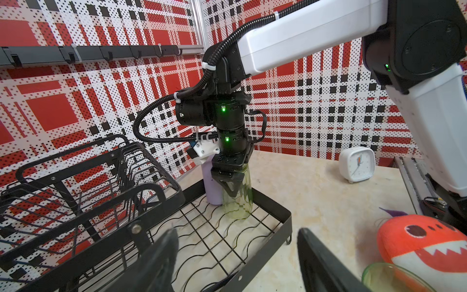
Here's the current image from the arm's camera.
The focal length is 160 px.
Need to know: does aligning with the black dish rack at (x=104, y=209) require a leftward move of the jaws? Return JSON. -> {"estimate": true}
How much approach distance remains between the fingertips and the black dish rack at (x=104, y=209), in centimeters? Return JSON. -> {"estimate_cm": 4.1}
